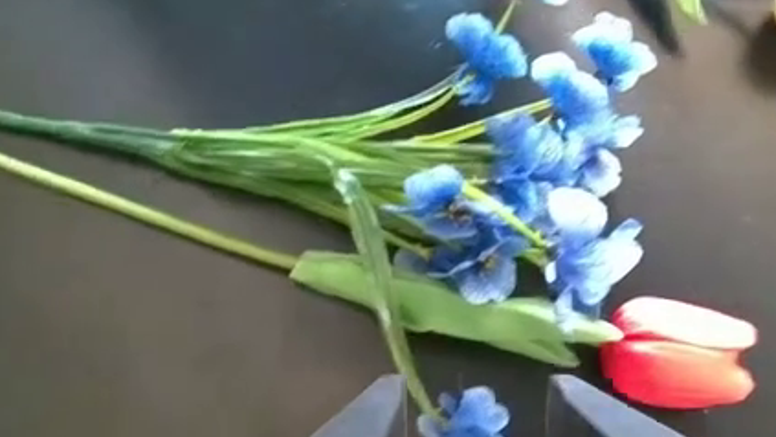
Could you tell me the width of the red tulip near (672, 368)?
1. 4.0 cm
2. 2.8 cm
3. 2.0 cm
1.

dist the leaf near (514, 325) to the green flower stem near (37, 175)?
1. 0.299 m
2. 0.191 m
2.

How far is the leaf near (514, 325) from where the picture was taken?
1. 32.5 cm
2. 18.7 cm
2.

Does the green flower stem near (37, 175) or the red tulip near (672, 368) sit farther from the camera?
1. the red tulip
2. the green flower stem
2.

